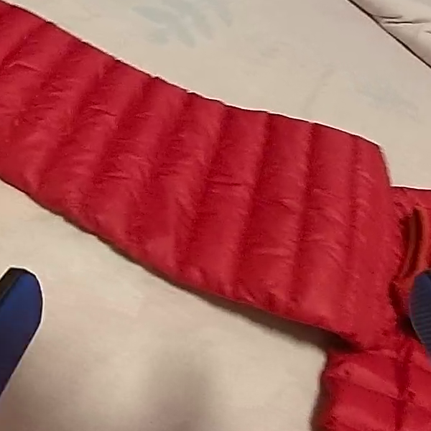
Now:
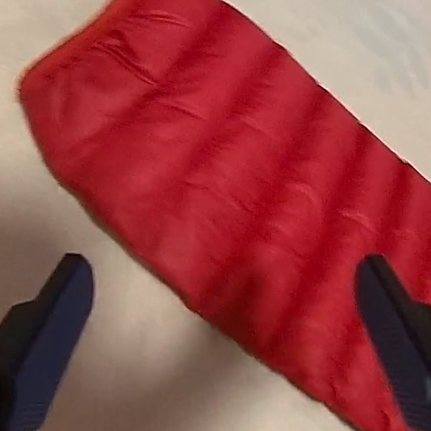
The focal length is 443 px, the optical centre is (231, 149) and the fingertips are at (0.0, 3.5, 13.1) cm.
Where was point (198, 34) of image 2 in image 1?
out of view
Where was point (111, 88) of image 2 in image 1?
out of view
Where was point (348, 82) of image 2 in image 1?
[120, 41]
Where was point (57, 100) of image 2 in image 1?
out of view
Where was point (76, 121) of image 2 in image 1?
out of view
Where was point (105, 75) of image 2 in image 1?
out of view
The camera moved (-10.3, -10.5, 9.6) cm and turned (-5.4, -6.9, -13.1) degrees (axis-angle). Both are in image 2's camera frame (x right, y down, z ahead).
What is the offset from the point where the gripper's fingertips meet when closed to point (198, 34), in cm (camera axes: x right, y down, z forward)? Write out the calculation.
In image 1: out of view, so can't triangulate
Depth ≈ 20.4 cm
Right of the camera ≈ -1.5 cm
Down from the camera ≈ -5.5 cm
Offset = (right, down, depth) − fingertips = (-1.5, -5.5, 20.4) − (0.0, 3.5, 13.1) = (-1.5, -9.0, 7.3) cm
Would the fingertips close on that exact spot? no
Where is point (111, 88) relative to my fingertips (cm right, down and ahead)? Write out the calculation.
In image 1: out of view, so can't triangulate
Depth ≈ 17.5 cm
Right of the camera ≈ -4.9 cm
Down from the camera ≈ -2.5 cm
Offset = (right, down, depth) − fingertips = (-4.9, -2.5, 17.5) − (0.0, 3.5, 13.1) = (-4.9, -6.0, 4.4) cm
Would the fingertips close on that exact spot? no
